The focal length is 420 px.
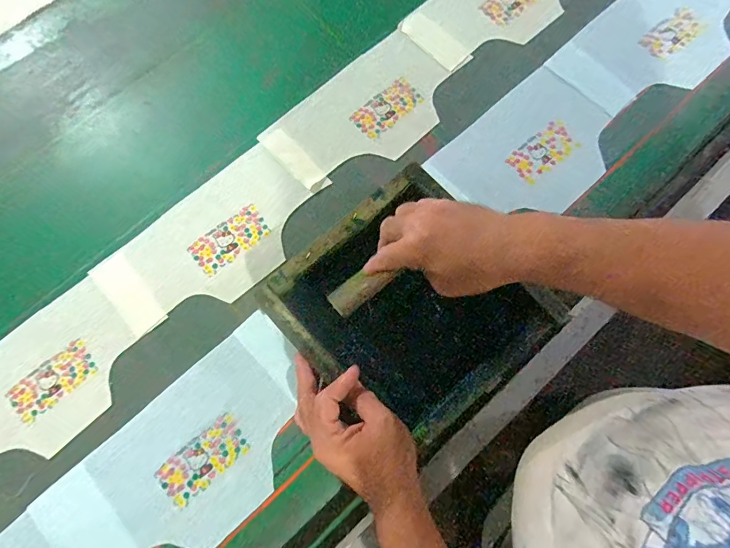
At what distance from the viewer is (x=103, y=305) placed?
51.7cm

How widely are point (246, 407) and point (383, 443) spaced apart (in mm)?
181

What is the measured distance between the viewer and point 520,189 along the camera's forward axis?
1.797ft

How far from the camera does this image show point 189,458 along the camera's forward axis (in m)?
0.468

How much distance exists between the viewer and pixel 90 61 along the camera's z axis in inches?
24.79

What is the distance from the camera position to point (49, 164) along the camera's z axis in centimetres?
63.5

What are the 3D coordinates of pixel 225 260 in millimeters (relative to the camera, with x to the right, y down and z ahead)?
(-176, -17, 529)

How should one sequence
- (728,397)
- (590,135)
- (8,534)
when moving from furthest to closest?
1. (590,135)
2. (8,534)
3. (728,397)

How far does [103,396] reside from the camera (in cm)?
48.9

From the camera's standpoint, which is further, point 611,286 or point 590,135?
point 590,135

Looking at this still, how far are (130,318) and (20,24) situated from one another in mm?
522

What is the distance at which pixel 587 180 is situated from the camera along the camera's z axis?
0.543 m

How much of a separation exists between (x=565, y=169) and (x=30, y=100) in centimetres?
77.8

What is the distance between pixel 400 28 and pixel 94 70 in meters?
0.461

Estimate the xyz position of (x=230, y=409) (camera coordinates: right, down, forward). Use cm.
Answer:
(-15.5, 15.7, 48.3)

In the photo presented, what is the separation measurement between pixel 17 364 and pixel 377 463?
0.458m

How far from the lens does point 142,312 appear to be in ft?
1.679

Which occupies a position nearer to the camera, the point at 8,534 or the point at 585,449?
the point at 585,449

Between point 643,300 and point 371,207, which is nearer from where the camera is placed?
point 643,300

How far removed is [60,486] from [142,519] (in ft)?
0.336

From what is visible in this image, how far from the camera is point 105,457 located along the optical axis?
1.555ft

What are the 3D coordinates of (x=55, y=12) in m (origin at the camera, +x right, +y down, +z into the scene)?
(-0.478, -0.405, 0.646)

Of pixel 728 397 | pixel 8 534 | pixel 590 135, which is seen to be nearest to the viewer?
pixel 728 397
